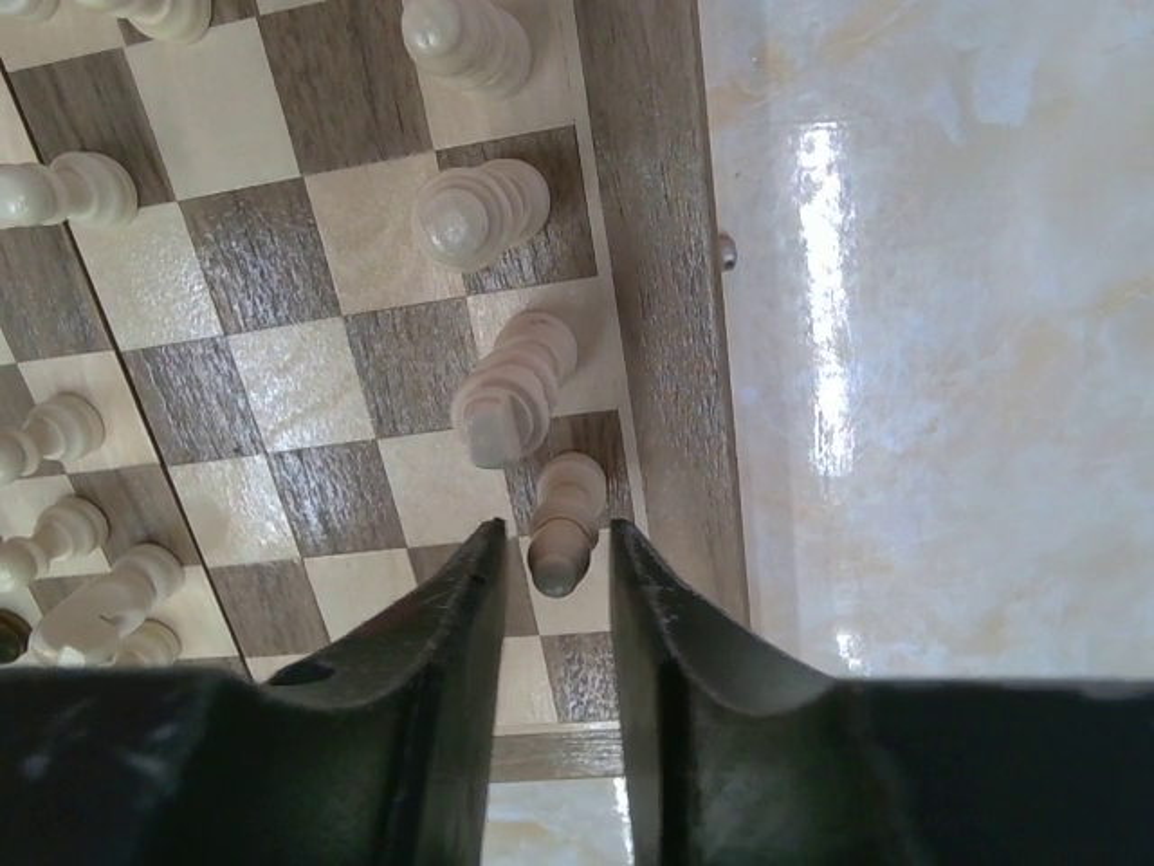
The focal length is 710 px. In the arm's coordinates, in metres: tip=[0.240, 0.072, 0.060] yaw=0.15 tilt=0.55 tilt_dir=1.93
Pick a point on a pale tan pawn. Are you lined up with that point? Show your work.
Pale tan pawn: at (62, 428)
Where the gripper would land: (559, 534)
Gap right in the picture ≈ -0.123 m
Gap up in the picture ≈ 0.014 m
Picture right, in the arm's axes = (cos(yaw), sin(yaw)) = (cos(0.15), sin(0.15)) = (0.989, 0.149)
Picture up, in the arm's axes = (-sin(yaw), cos(yaw)) = (-0.149, 0.989)
Move = gap right · picture right + gap up · picture up = -0.123 · (0.989, 0.149) + 0.014 · (-0.149, 0.989) = (-0.124, -0.004) m
New position = tip + move = (0.240, 0.072) + (-0.124, -0.004) = (0.116, 0.068) m
Distance to move = √((-0.124)² + (-0.004)²) = 0.124 m
Lined up (within 0.02 m)? 0.124 ≥ 0.02, so no
